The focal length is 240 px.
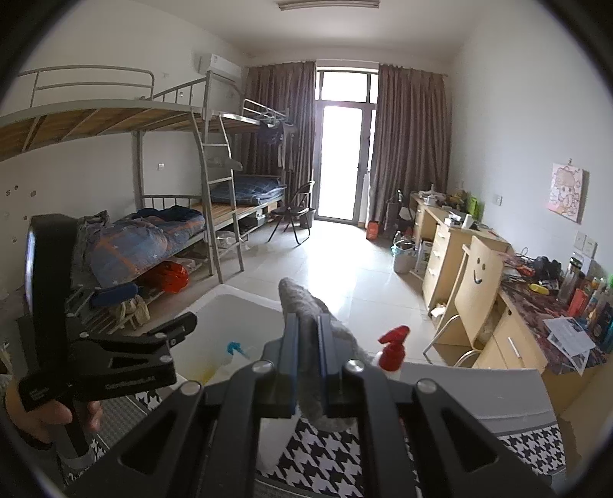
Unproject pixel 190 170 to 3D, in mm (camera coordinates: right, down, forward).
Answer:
(-1566, -1226, 2728)

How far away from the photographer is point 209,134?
9.513 feet

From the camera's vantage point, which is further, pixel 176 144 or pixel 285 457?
pixel 176 144

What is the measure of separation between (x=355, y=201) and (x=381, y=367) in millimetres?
3641

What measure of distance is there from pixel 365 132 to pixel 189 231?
296.5 centimetres

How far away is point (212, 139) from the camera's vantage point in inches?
116.41

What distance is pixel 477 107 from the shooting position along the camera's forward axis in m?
1.663

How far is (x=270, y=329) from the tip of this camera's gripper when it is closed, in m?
0.189

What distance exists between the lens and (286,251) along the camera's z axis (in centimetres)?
269.7

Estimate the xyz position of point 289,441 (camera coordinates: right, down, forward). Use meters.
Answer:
(-0.026, 0.259, 0.266)

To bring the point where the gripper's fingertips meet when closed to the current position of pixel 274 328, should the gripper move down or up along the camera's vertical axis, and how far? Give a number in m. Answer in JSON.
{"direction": "down", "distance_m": 0.052}

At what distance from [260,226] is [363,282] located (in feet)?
6.188

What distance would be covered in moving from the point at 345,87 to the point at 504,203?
295.6cm

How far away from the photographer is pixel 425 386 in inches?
2.45

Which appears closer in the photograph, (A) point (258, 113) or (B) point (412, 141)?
(A) point (258, 113)

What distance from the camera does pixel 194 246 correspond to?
7.582ft

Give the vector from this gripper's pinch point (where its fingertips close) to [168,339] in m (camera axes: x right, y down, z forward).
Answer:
(-0.101, 0.019, 0.011)

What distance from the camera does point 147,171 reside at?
6.606ft

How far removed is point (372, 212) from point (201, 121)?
8.739 feet

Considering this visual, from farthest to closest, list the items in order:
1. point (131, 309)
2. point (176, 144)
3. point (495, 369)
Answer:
point (176, 144) → point (131, 309) → point (495, 369)

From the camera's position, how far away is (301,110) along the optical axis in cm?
311.9

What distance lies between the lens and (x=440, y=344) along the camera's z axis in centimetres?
138.9

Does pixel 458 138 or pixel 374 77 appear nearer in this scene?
pixel 458 138

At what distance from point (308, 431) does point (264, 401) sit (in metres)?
0.301

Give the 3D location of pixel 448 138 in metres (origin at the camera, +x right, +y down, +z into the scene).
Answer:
(2.105, -1.843, 2.688)

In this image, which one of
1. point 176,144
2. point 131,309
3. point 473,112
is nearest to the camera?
point 131,309

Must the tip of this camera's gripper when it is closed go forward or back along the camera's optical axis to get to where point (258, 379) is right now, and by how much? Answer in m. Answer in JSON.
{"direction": "back", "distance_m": 0.059}
